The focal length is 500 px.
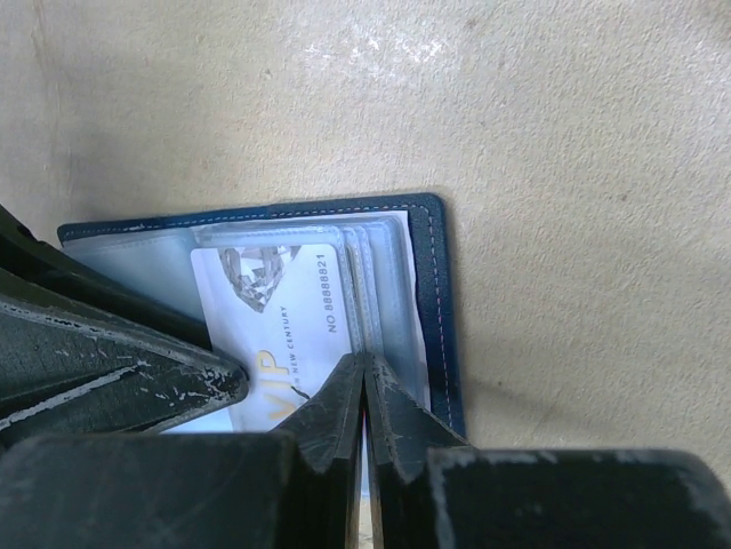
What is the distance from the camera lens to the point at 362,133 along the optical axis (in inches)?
5.58

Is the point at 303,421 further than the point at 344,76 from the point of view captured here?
No

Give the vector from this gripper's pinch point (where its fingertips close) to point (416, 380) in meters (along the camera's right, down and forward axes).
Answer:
(0.016, 0.004, 0.004)

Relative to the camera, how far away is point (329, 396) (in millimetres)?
103

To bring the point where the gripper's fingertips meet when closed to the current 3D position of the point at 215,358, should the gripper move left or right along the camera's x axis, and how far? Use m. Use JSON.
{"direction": "left", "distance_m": 0.048}

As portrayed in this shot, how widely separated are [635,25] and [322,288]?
10.2cm

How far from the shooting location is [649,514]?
3.0 cm

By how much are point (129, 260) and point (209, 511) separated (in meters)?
0.170

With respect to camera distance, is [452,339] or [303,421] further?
[452,339]

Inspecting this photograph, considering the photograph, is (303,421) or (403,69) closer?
(303,421)

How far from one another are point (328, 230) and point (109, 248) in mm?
95

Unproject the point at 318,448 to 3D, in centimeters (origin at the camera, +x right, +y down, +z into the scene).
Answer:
(-0.7, 2.7, 7.6)

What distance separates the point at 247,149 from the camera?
16.0cm

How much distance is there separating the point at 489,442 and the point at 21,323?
141mm

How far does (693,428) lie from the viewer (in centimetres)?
12.9

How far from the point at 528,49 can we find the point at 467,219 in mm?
44

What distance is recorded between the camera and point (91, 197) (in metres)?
0.197

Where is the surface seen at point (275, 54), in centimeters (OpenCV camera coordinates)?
(-2.6, -6.4, 14.5)

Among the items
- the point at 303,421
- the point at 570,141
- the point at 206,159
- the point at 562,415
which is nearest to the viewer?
the point at 303,421

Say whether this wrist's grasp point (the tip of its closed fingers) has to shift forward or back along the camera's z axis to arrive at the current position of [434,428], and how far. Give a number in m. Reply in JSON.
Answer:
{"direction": "back", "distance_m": 0.062}

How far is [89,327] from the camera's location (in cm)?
13.8

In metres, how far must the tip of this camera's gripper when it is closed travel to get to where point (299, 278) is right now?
0.033

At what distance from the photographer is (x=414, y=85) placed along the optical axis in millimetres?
132

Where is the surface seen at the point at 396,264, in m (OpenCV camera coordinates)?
(0.009, -0.003, 0.141)

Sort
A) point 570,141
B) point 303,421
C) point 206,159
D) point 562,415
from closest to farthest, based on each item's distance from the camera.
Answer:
point 303,421
point 570,141
point 562,415
point 206,159

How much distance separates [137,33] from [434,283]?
127mm

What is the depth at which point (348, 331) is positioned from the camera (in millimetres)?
151
